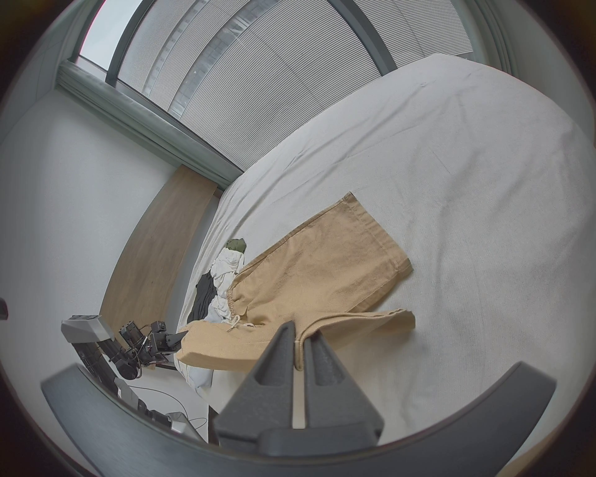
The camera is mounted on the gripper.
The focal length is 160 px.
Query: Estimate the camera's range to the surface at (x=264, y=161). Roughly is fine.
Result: 101 cm
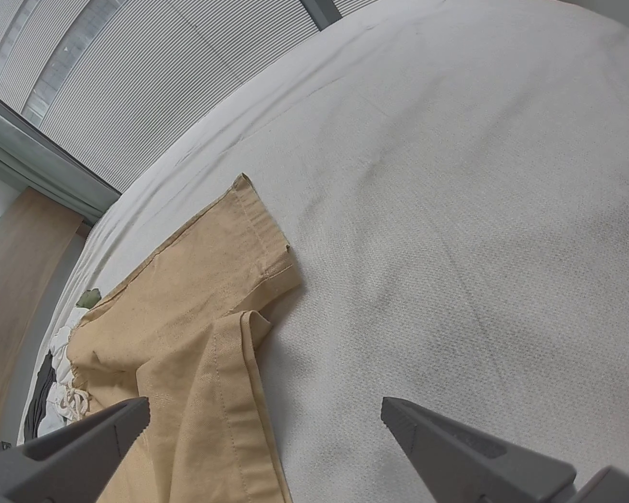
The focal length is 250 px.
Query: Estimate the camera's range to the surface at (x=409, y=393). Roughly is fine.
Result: 11 cm
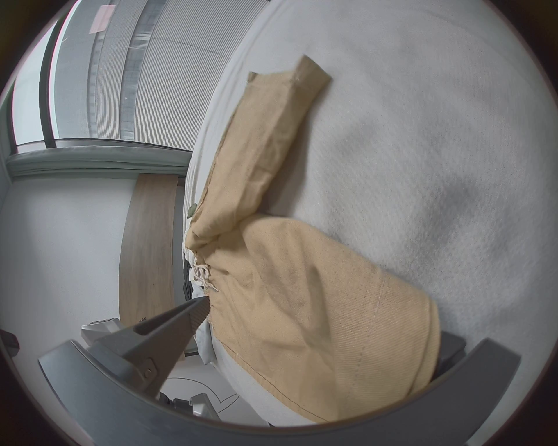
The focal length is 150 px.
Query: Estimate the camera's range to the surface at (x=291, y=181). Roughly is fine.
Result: 12 cm
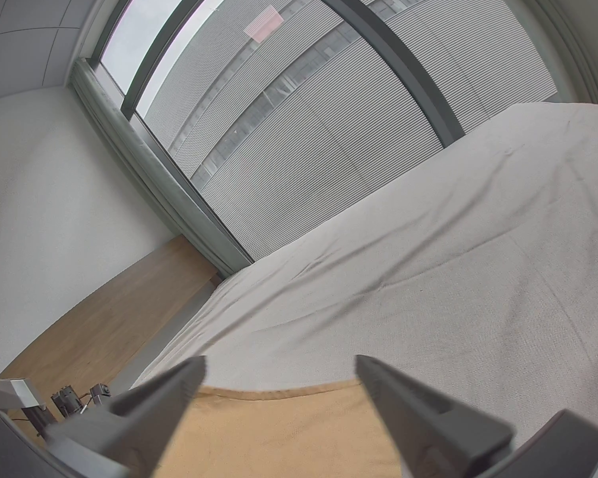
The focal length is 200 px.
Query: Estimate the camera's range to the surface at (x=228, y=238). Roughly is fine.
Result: 134 cm
